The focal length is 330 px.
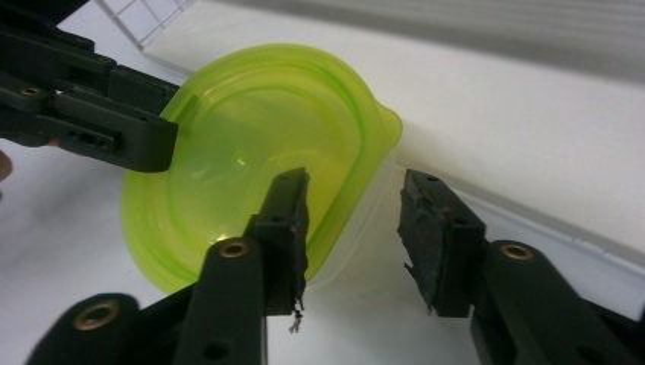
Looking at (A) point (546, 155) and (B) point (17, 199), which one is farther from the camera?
(B) point (17, 199)

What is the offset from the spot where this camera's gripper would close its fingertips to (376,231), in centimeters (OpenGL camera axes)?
(1.8, -1.8, -4.9)

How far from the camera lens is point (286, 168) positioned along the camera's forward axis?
0.391 ft

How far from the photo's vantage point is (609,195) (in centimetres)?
12.8

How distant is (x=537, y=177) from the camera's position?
139 millimetres

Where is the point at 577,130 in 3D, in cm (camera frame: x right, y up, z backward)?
(11.2, 2.3, -14.4)

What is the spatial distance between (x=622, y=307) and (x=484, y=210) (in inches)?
2.27

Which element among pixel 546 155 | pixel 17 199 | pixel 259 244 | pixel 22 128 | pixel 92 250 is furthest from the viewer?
pixel 17 199

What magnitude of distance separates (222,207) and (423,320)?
93mm

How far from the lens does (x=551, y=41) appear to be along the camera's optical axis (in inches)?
6.79

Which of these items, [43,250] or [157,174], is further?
[43,250]

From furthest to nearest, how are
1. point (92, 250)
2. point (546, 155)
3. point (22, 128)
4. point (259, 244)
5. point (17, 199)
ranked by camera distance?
point (17, 199) → point (92, 250) → point (546, 155) → point (22, 128) → point (259, 244)

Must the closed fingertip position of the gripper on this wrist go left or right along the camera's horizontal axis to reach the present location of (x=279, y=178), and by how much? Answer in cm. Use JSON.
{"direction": "left", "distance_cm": 2.1}

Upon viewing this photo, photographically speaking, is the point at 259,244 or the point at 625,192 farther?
the point at 625,192

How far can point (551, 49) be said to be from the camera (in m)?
0.170

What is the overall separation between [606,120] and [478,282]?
12.3 centimetres

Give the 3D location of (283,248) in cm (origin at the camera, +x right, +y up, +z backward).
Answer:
(-0.9, -1.5, -7.4)

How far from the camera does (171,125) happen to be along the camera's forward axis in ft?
0.359

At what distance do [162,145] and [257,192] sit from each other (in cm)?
3.6

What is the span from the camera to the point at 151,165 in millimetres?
114

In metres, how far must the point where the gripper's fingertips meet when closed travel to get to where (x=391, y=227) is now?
0.056

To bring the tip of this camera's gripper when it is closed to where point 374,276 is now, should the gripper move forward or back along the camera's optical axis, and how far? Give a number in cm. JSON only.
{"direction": "forward", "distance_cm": 3.8}

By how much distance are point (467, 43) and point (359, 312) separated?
0.158m

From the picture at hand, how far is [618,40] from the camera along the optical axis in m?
0.162

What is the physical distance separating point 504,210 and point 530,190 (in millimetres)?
14

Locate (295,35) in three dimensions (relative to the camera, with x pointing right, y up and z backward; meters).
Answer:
(-0.019, 0.105, -0.236)

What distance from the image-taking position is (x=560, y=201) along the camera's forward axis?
132mm
